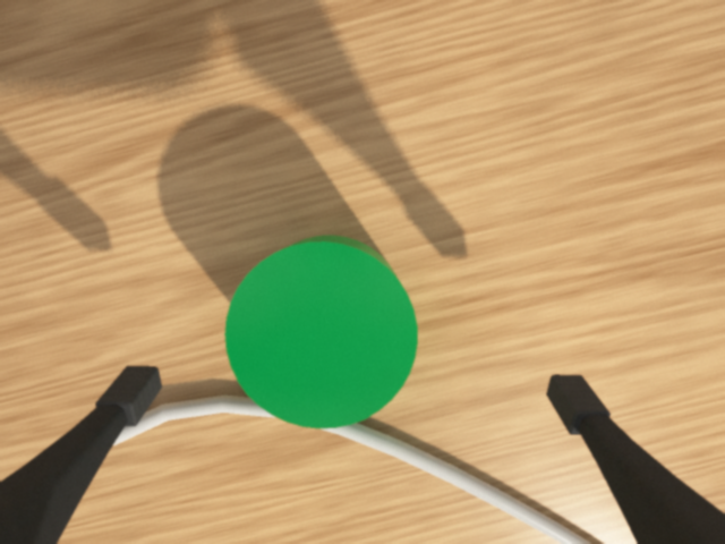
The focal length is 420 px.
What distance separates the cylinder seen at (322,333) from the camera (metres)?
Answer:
0.106 m
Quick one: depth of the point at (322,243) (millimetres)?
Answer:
103 mm
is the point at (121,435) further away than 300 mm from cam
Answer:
No
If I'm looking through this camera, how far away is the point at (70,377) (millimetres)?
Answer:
138 mm
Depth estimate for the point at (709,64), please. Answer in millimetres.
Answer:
127 mm
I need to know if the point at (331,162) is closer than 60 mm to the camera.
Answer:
No
